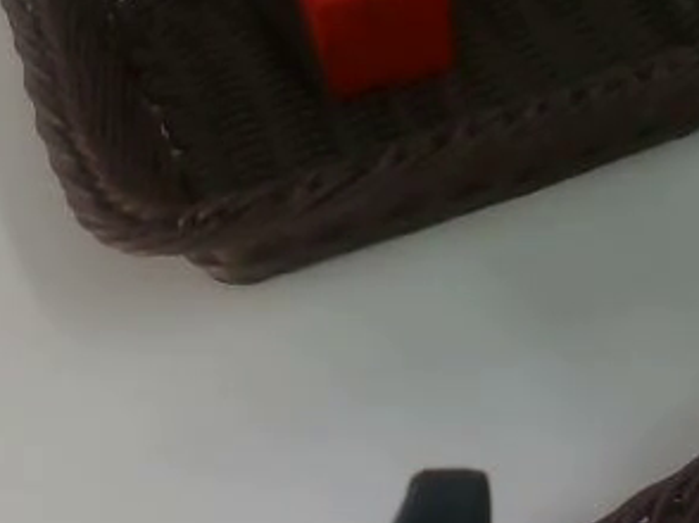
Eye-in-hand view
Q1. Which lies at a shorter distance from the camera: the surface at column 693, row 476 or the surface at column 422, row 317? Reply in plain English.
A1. The surface at column 693, row 476 is closer.

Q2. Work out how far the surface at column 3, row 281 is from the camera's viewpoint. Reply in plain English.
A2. 53.4 centimetres or so.

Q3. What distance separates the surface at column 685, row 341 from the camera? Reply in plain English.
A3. About 49.1 centimetres from the camera.

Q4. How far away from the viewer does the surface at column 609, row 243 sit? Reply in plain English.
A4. 51.7 centimetres from the camera.

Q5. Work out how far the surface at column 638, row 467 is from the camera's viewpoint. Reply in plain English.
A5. 46.7 centimetres, roughly.

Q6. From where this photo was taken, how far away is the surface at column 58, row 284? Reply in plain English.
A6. Looks like 53.1 centimetres.

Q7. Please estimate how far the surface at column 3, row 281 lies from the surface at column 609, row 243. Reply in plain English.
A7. Best guess: 21.6 centimetres.

